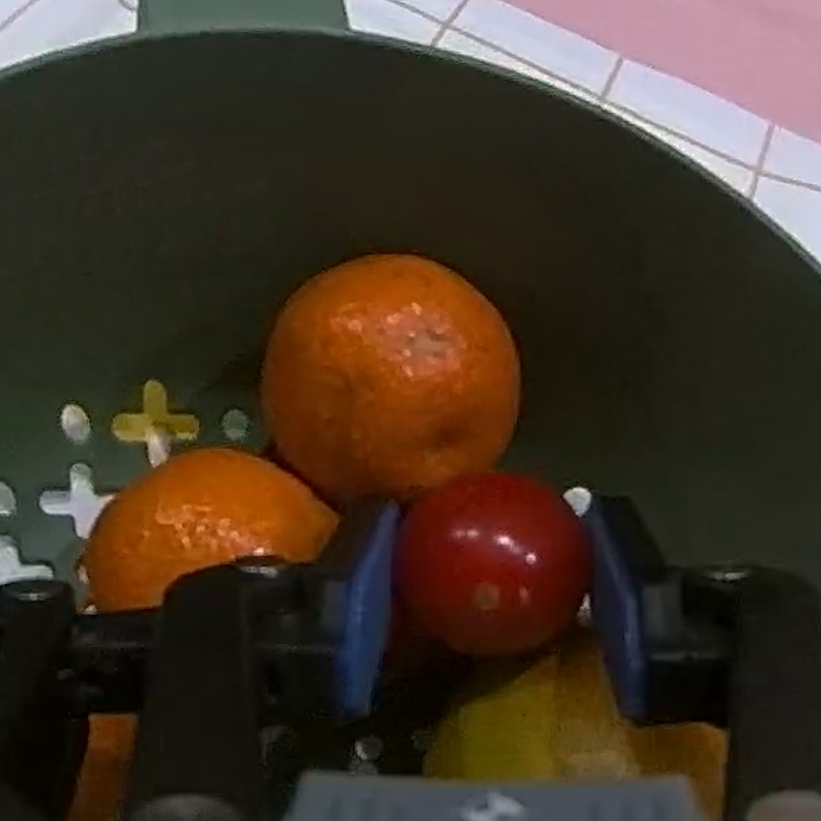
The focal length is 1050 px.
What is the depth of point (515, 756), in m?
0.13
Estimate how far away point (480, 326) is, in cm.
16.8
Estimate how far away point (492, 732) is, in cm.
13.6
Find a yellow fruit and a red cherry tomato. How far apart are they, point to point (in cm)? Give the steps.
Yellow fruit: at (534, 731), depth ≈ 13.4 cm
Red cherry tomato: at (492, 563), depth ≈ 12.9 cm
Gap in the image plane ≈ 2.6 cm
Depth gap = 13.4 - 12.9 = 0.5 cm
Distance = √(gap in the image plane² + depth gap²) = √(2.6² + 0.5²) = 2.6 cm
